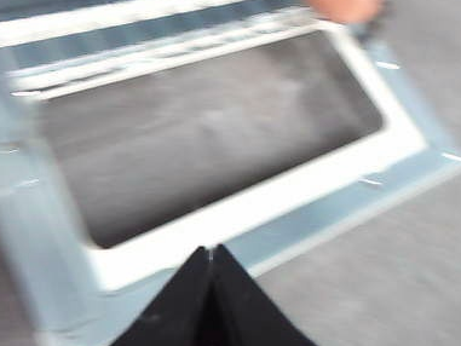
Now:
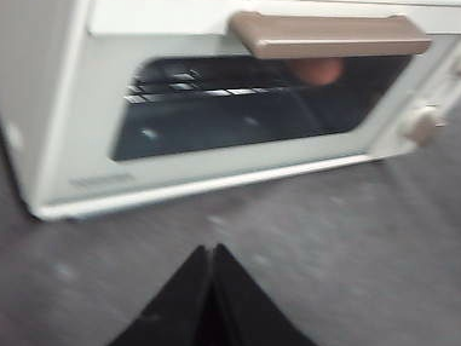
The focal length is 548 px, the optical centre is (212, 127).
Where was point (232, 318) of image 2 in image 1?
on the gripper
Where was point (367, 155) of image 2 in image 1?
out of view
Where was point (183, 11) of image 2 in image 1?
out of view
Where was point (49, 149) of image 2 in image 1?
out of view
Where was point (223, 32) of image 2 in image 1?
out of view
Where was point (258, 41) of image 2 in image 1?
out of view
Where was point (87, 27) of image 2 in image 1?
out of view
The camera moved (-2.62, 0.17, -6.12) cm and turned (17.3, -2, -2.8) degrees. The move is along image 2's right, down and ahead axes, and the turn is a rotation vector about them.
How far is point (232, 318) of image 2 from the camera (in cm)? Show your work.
Same point in image 1: it moves with the camera, so can't triangulate
Depth by eye ≈ 8.7 cm
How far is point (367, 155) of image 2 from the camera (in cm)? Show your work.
Same point in image 1: out of view, so can't triangulate
Depth by eye ≈ 51.1 cm
